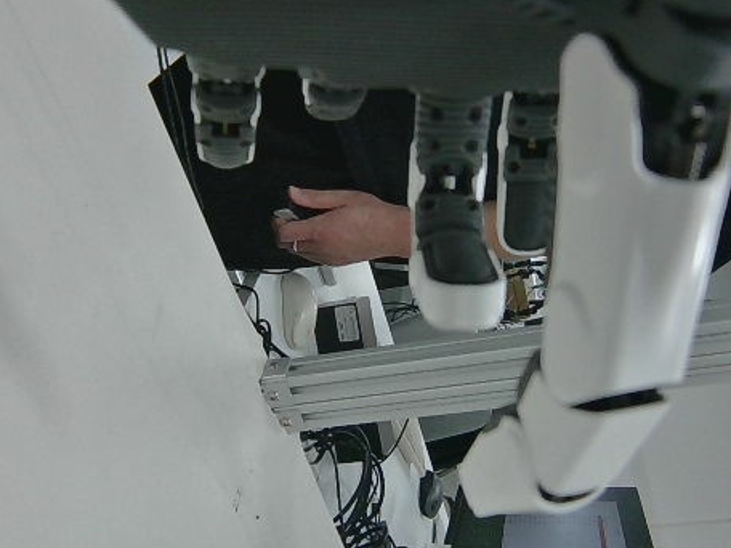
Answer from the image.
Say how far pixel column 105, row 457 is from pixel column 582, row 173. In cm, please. ~41.0 cm
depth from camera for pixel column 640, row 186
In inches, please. Maybe 3.2 in.
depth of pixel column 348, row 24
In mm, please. Roughly 82 mm.
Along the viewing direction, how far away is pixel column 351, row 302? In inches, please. 42.5 in from the camera.
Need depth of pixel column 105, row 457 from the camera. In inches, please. Depth: 17.1 in.
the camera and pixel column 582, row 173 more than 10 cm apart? No.
